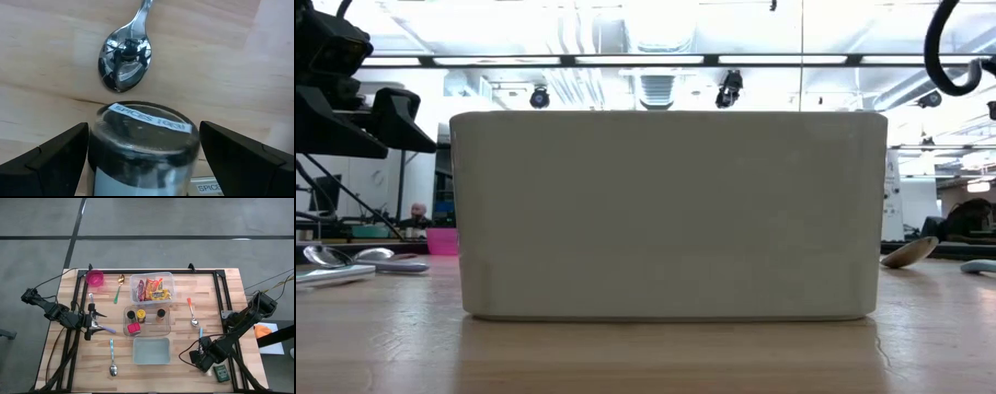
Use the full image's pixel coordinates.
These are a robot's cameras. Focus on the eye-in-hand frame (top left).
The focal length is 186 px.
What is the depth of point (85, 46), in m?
0.11
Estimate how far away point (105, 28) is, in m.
0.11
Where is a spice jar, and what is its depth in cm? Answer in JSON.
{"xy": [143, 153], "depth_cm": 7.5}
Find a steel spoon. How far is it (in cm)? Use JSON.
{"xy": [122, 59], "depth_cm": 11.4}
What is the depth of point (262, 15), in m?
0.11
